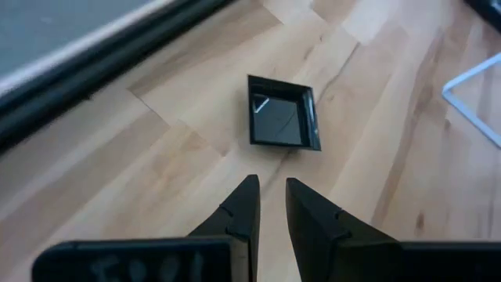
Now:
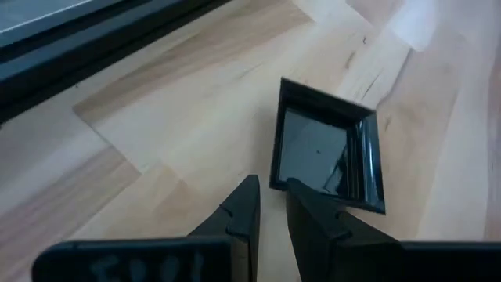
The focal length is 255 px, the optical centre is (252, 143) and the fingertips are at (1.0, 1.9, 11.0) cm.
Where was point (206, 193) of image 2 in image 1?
[208, 140]
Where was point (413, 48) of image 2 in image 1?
[360, 42]
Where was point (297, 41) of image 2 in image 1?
[270, 40]
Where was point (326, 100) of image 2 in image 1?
[280, 85]
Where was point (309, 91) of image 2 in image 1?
[268, 80]
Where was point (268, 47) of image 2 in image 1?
[249, 45]
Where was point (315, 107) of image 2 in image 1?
[274, 89]
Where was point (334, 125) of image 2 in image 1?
[287, 100]
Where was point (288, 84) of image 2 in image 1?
[253, 77]
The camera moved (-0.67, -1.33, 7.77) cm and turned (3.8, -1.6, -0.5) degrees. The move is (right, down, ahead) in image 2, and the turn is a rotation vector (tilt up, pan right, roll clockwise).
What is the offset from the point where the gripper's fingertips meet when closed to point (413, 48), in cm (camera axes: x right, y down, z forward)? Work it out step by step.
In image 1: (360, 42)
Lens distortion: small
Without the rotation = (360, 42) rotated by (-3.8, 1.6, 0.5) degrees = (367, 61)
Parallax in x = 367 − 413 = -46 px
Pixels from centre = 367 − 252 = 115 px
Depth = (focal length × move right − pixels from centre × move ahead) ÷ parallax = (255 × (-0.67) − 115 × 7.77) ÷ (-46) = (-170.85 − 893.55) ÷ (-46) = -1064.4 ÷ (-46) = 23.1 cm
Right of the camera ≈ 14.9 cm
Down from the camera ≈ -8.7 cm
From the fingertips = (right, down, depth) − fingertips = (14.9, -8.7, 23.1) − (1.0, 1.9, 11.0) = (13.9, -10.6, 12.1) cm
Between the fingers? no
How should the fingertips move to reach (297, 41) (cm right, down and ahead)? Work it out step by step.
In image 1: (270, 40)
Lens distortion: small
Without the rotation = (270, 40) rotated by (-3.8, 1.6, 0.5) degrees = (277, 59)
Parallax in x = 277 − 297 = -20 px
Pixels from centre = 277 − 252 = 25 px
Depth = (focal length × move right − pixels from centre × move ahead) ÷ parallax = (255 × (-0.67) − 25 × 7.77) ÷ (-20) = (-170.85 − 194.25) ÷ (-20) = -365.1 ÷ (-20) = 18.3 cm
Right of the camera = (x − centre x) × depth ÷ focal length = (297 − 252) × 18.3 ÷ 255 = 3.2 cm
Down from the camera = (y − centre y) × depth ÷ focal length = (41 − 143) × 18.3 ÷ 255 = -7.3 cm
From the fingertips = (right, down, depth) − fingertips = (3.2, -7.3, 18.3) − (1.0, 1.9, 11.0) = (2.2, -9.2, 7.3) cm
Between the fingers? no
